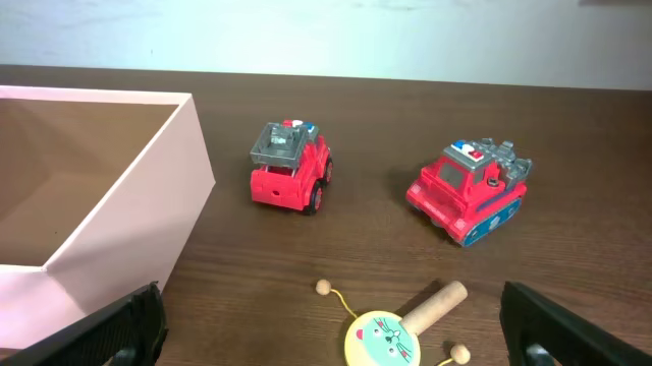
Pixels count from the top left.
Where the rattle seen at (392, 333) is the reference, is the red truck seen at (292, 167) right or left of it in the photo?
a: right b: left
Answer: b
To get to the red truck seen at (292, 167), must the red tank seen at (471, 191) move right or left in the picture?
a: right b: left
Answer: b
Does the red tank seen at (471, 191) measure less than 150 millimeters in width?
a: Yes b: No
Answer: a
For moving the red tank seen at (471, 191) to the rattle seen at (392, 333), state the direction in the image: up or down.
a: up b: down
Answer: b
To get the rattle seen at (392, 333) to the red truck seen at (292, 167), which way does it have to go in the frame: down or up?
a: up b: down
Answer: a
